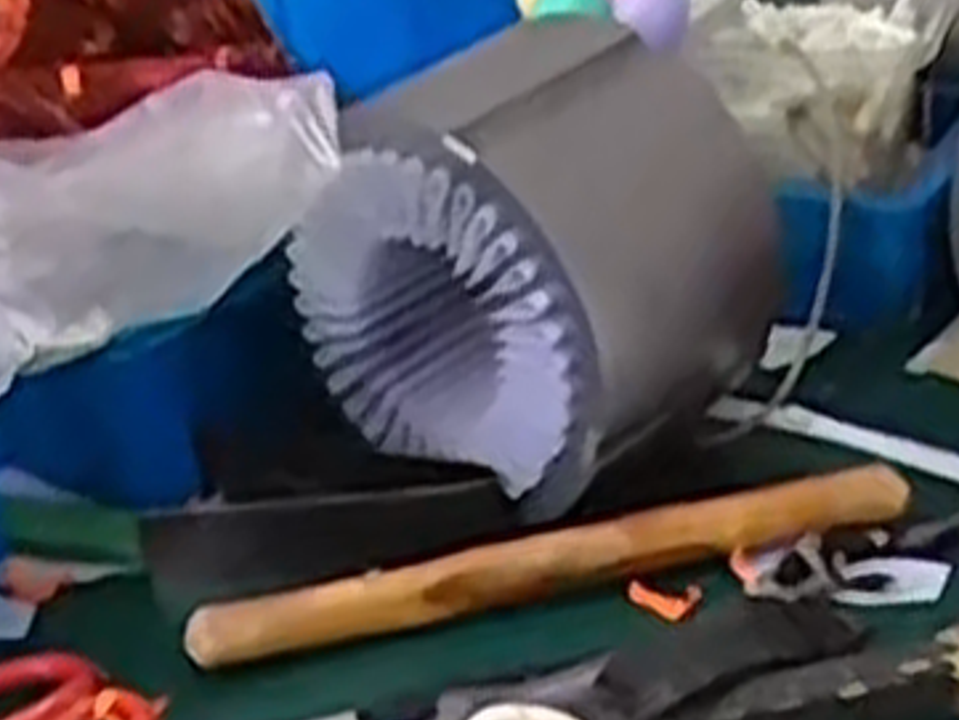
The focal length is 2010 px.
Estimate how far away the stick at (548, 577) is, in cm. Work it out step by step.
Edges: (182, 646), (910, 485)
Physical span ≈ 25.2 cm
Span in pixels = √((910 − 182)² + (646 − 485)²) = 746 px
Depth = focal length × physical span / span in pixels = 2010 × 25.2 / 746 = 67.9 cm
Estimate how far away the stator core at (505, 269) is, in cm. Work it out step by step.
Edges: (338, 408), (733, 115)
Physical span ≈ 17.7 cm
Span in pixels = √((733 − 338)² + (408 − 115)²) = 492 px
Depth = focal length × physical span / span in pixels = 2010 × 17.7 / 492 = 72.3 cm
